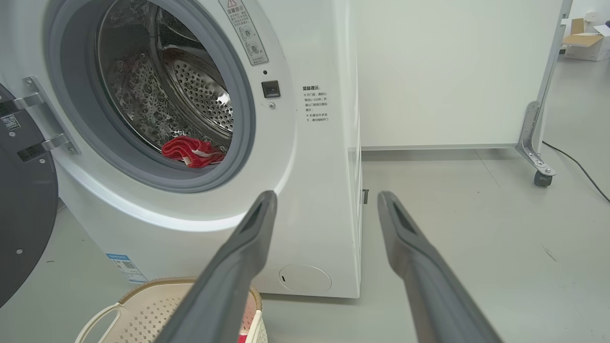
What depth would a depth sensor at the camera report for point <72, 29>? Report lengths in cm. Number only.
Answer: 34
Say how far point <319, 294> is from point <225, 312>. Report lengths in cm. Number only.
Answer: 50
Between point <225, 312> and point <550, 303>, which is further from where the shot was taken?
Answer: point <550, 303>
How far off is point <279, 101> from whoever took this picture? Report lengths in cm. Number only.
Answer: 33
Let me know the depth of point <48, 20>. Report lengths in cm. Number only.
Answer: 32
What's the camera's distance to point <53, 180>? Report lengths in cm. Number only.
Answer: 41
What's the distance to point <319, 294> from the camera position? Report lengths in cm. Number only.
Answer: 51
